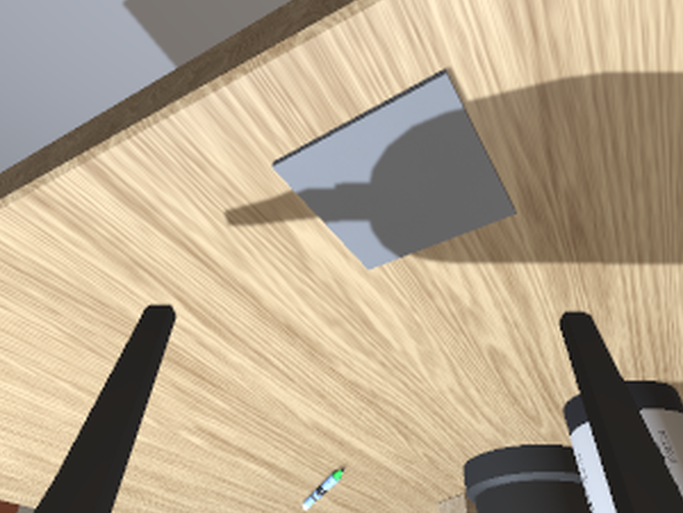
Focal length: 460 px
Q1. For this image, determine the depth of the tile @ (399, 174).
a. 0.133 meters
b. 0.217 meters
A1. a

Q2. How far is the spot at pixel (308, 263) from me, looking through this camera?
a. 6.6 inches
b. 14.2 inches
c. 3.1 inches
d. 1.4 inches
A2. a

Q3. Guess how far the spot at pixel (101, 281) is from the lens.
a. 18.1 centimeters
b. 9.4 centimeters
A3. a

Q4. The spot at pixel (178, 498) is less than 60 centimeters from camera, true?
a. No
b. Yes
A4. b

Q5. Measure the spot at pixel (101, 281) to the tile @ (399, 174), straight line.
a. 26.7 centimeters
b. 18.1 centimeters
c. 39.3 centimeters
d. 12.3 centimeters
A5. d

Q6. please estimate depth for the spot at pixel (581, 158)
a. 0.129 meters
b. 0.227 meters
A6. a

